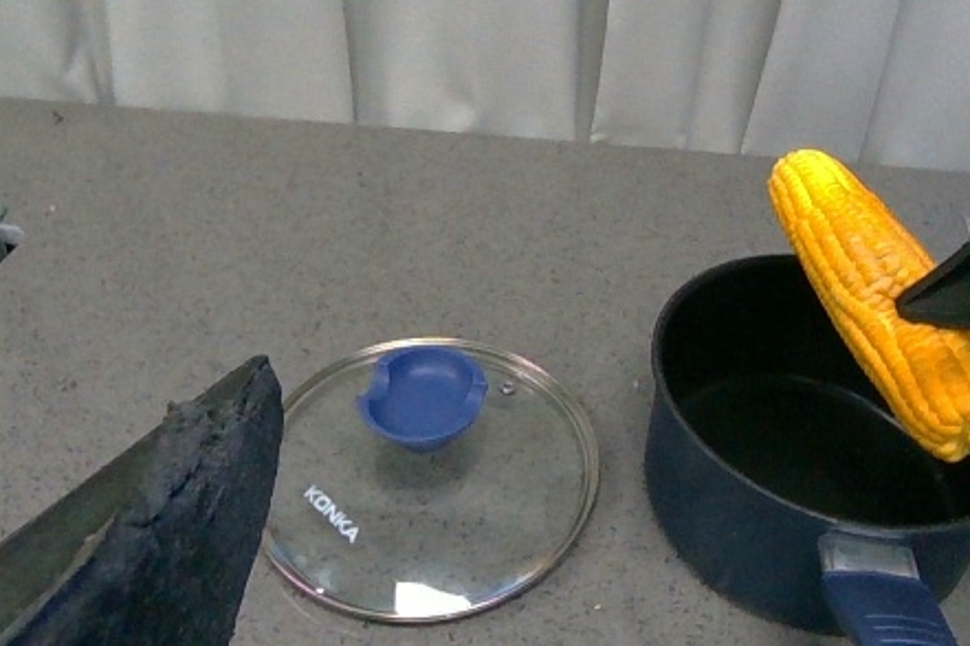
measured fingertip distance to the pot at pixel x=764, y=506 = 0.26 m
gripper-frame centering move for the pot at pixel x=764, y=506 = 0.07 m to the right and 0.19 m down
